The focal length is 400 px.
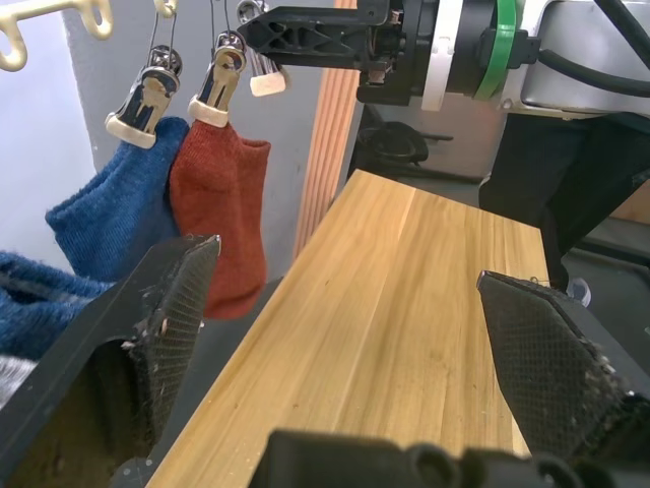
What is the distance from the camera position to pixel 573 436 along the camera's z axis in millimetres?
68

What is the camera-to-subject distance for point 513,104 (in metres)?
0.19

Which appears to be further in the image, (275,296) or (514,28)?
(275,296)

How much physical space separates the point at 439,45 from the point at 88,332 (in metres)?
0.18

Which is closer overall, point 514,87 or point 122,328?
point 122,328

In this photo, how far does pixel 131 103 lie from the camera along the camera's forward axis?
0.16 metres

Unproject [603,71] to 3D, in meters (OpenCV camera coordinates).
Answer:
(0.121, -0.074, 0.172)

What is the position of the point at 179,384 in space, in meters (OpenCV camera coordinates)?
(-0.029, 0.028, 0.078)

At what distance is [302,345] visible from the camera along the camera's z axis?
13.26 inches

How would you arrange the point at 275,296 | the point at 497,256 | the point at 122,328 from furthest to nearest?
the point at 497,256
the point at 275,296
the point at 122,328

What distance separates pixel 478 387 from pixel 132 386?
33.3 centimetres

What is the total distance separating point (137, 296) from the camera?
68 mm

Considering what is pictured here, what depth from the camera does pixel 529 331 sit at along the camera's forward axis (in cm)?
8.3

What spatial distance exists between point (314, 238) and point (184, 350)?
0.37 metres

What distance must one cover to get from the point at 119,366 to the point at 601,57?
0.21 m

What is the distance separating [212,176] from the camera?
216mm

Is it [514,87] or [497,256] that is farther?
[497,256]

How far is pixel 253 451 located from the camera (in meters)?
0.27

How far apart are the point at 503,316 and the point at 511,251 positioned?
0.47 meters

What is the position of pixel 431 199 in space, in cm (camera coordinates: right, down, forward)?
(15.2, -6.0, 57.4)

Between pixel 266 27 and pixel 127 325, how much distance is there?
6.30 inches

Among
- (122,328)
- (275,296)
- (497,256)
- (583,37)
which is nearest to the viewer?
(122,328)

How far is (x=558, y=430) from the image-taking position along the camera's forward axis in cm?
7.1
